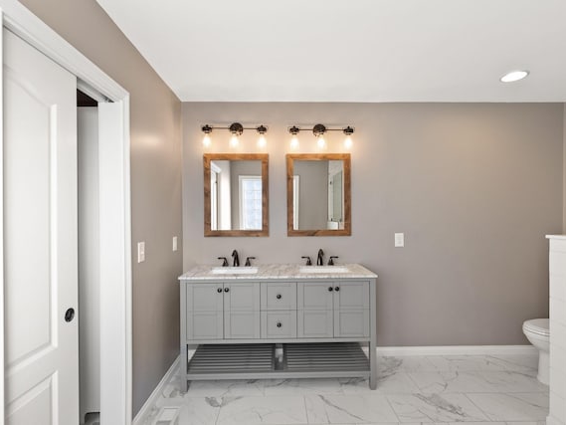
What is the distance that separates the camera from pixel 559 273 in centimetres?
212

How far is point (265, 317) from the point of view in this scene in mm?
2682

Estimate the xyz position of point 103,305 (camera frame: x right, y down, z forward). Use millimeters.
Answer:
(-1010, 521, 2033)

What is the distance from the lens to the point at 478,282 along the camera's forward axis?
130 inches

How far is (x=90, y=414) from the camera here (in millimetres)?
2369

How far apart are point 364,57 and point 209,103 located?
4.90ft

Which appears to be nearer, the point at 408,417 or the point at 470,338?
the point at 408,417

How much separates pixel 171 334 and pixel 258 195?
1384 millimetres

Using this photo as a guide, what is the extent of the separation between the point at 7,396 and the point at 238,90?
2466 millimetres

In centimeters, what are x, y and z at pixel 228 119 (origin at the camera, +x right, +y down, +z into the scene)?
(-50, -84, 328)

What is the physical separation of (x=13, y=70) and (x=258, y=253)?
2333mm

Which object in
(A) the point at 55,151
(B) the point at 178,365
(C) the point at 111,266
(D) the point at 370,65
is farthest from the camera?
(B) the point at 178,365

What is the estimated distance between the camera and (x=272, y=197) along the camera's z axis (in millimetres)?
3299

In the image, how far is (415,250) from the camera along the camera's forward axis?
10.8 ft

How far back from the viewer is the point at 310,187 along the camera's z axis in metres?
3.28

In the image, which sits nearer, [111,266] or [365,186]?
[111,266]

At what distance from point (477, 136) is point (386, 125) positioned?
84 centimetres

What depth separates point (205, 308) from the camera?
2.66 meters

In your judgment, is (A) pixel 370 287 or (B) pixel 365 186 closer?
(A) pixel 370 287

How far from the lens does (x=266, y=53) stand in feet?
7.63

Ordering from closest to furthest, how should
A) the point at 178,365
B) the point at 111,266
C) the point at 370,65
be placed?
the point at 111,266
the point at 370,65
the point at 178,365

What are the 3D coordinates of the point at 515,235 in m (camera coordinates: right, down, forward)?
(2.13, 0.21, 3.30)

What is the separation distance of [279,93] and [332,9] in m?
1.24
